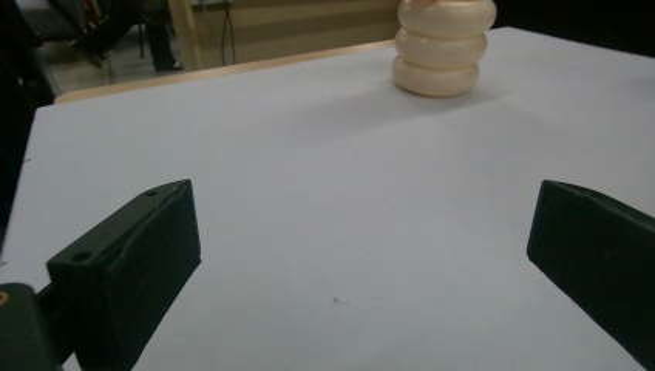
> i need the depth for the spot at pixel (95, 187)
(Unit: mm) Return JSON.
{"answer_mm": 248}
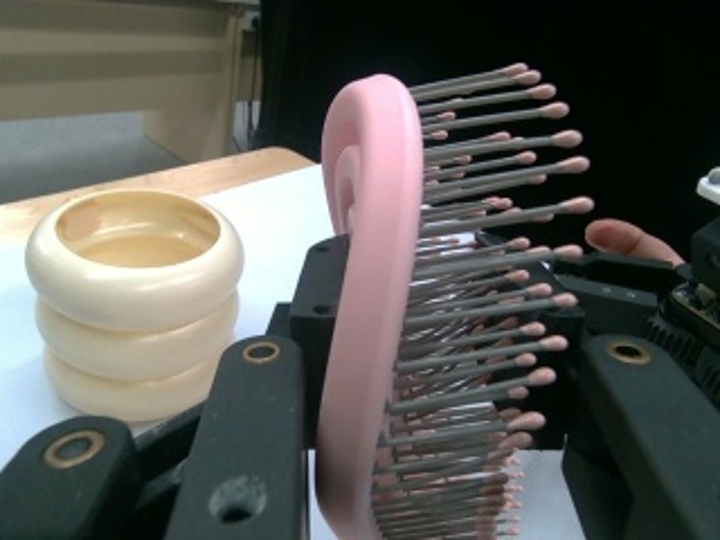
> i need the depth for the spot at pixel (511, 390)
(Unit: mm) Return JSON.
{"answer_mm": 83}
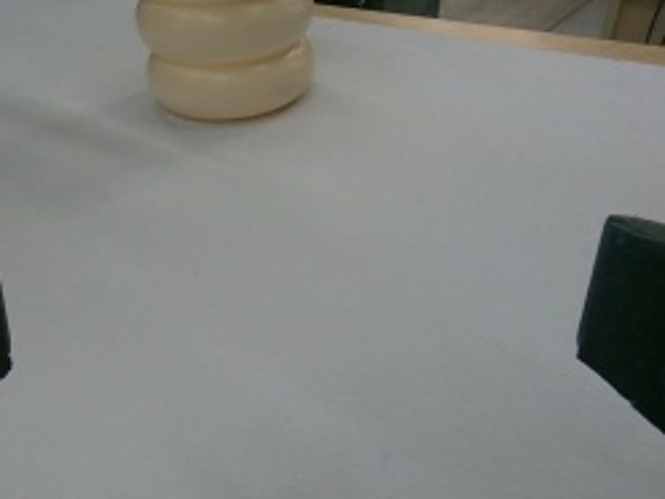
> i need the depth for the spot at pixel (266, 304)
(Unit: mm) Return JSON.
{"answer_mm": 208}
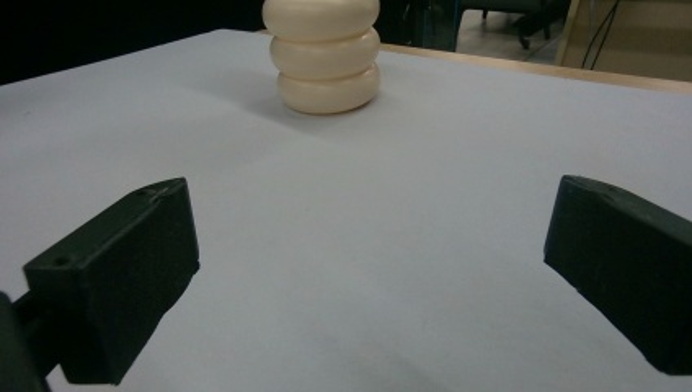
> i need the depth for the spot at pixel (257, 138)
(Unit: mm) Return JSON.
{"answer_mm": 306}
